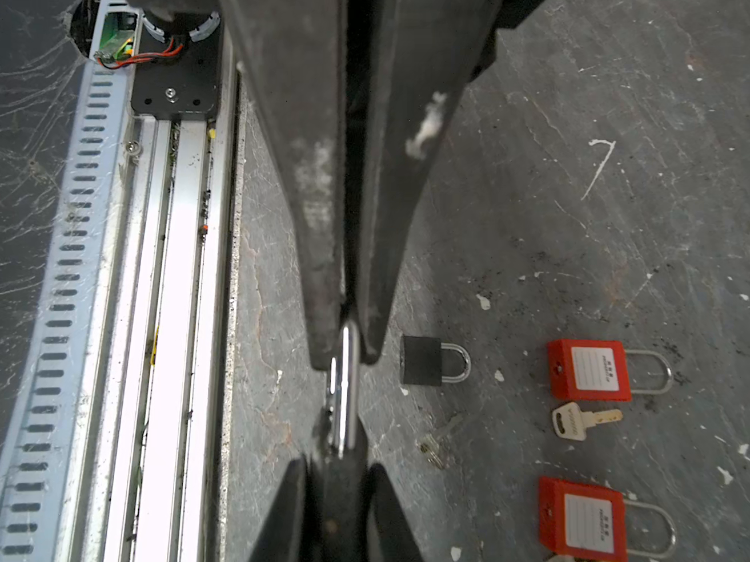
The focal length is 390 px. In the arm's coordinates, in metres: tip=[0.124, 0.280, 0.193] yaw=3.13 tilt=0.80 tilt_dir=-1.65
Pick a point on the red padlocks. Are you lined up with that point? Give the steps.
Red padlocks: pixel (588, 369)
Going straight down, the gripper lands at: (330, 479)
Error right in the picture ≈ 0.192 m
Error up in the picture ≈ 0.036 m
Picture right, in the arm's axes = (cos(yaw), sin(yaw)) = (cos(3.13), sin(3.13)) = (-1.000, 0.012)
Picture up, in the arm's axes = (-sin(yaw), cos(yaw)) = (-0.012, -1.000)
Move = error right × picture right + error up × picture up = 0.192 × (-1.000, 0.012) + 0.036 × (-0.012, -1.000) = (-0.192, -0.034) m
Target = tip + move = (0.124, 0.280) + (-0.192, -0.034) = (-0.068, 0.246) m
Distance to move = √((-0.192)² + (-0.034)²) = 0.195 m
Lined up (within 0.02 m)? 0.195 ≥ 0.02, so no
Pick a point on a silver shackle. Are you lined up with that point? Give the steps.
Silver shackle: pixel (345, 392)
Going straight down, the gripper lands at: (330, 479)
Error right in the picture ≈ 0.002 m
Error up in the picture ≈ 0.019 m
Picture right, in the arm's axes = (cos(yaw), sin(yaw)) = (cos(3.13), sin(3.13)) = (-1.000, 0.012)
Picture up, in the arm's axes = (-sin(yaw), cos(yaw)) = (-0.012, -1.000)
Move = error right × picture right + error up × picture up = 0.002 × (-1.000, 0.012) + 0.019 × (-0.012, -1.000) = (-0.002, -0.019) m
Target = tip + move = (0.124, 0.280) + (-0.002, -0.019) = (0.122, 0.261) m
Distance to move = √((-0.002)² + (-0.019)²) = 0.019 m
Lined up (within 0.02 m)? 0.019 < 0.02, so yes
